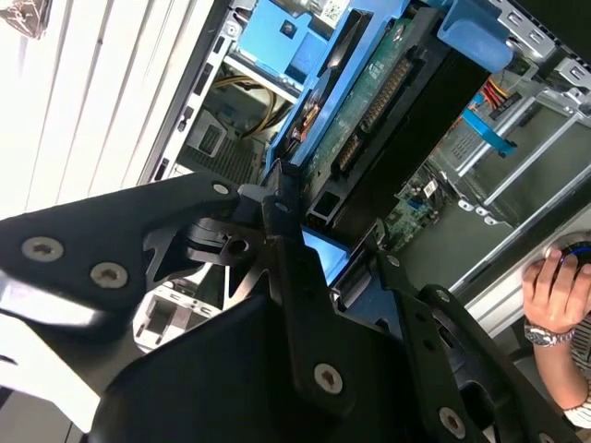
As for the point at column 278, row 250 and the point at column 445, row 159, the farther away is the point at column 445, row 159.
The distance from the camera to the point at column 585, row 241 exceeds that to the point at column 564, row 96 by 228mm.
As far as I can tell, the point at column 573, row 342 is 843mm from the camera.
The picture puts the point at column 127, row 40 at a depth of 428mm.
